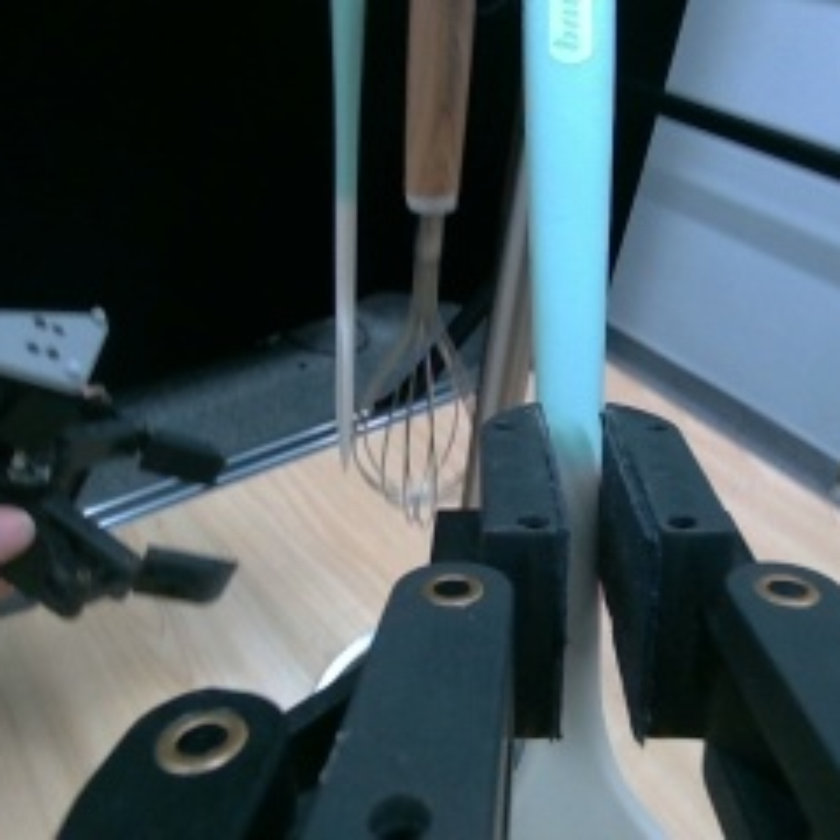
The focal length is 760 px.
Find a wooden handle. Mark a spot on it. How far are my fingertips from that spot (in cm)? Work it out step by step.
Where the fingertips would meet: pixel (566, 463), depth ≈ 11.2 cm
Wooden handle: pixel (428, 134), depth ≈ 23.4 cm
Forward = object depth - fingertip depth = 23.4 - 11.2 = 12.2 cm
Right of the fingertips ≈ -3.3 cm
Down from the fingertips ≈ -9.4 cm
Distance = sqrt(forward^2 + right^2 + down^2) = sqrt(12.2^2 + (-3.3)^2 + (-9.4)^2) = 15.8 cm
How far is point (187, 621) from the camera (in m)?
0.442
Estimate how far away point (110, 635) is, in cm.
42.8
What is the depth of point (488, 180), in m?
1.735
